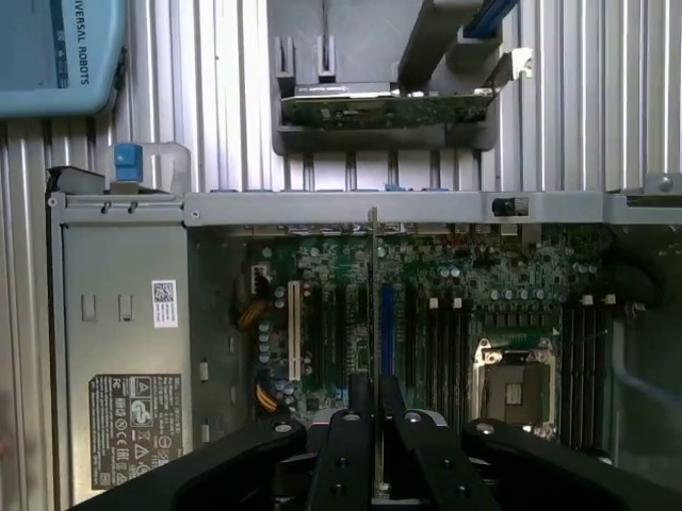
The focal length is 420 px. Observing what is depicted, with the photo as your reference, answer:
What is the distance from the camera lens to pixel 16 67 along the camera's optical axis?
1.134 feet

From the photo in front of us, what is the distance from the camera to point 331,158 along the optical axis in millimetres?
389

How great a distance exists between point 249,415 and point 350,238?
7.00 inches

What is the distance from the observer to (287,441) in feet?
0.317

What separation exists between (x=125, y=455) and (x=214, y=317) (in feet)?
0.297

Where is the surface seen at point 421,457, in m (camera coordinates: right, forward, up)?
(0.017, 0.087, -0.041)

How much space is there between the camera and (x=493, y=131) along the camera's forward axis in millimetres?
388

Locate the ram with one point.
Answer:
(373, 309)

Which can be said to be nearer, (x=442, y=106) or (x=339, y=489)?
(x=339, y=489)

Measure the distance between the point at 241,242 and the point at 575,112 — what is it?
1.095 ft

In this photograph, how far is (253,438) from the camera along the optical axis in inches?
3.77

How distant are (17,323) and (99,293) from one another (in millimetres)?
241

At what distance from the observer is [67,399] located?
22.2 cm

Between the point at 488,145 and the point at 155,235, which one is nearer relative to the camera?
the point at 155,235

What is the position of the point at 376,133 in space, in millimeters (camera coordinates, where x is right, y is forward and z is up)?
(33, 379, 115)

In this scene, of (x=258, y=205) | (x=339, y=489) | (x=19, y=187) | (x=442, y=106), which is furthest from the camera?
(x=19, y=187)

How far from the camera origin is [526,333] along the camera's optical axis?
37.5 centimetres

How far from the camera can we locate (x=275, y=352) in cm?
37.1
